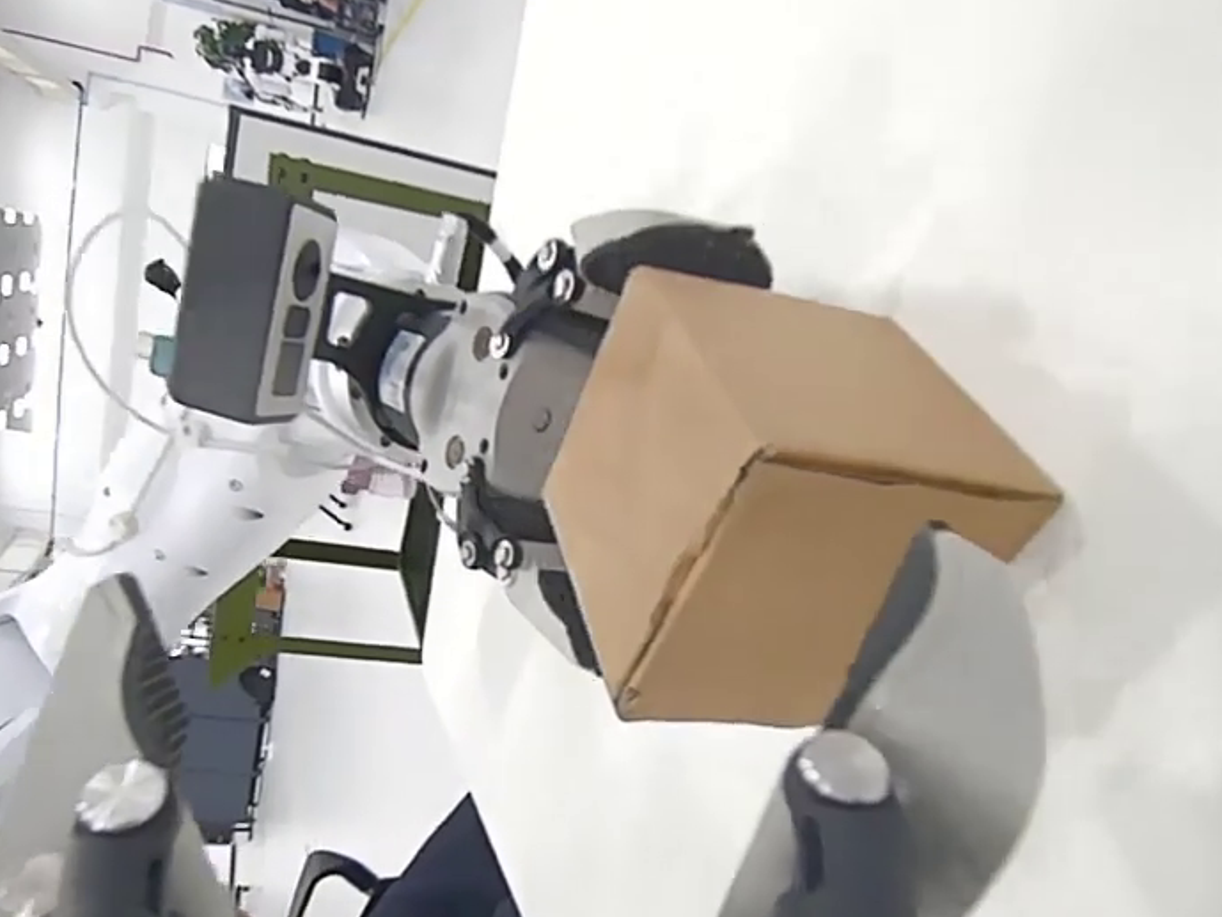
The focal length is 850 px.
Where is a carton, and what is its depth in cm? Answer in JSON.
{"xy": [784, 513], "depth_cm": 17.4}
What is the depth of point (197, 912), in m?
0.08
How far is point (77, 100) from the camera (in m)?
6.04
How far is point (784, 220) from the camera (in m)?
0.29
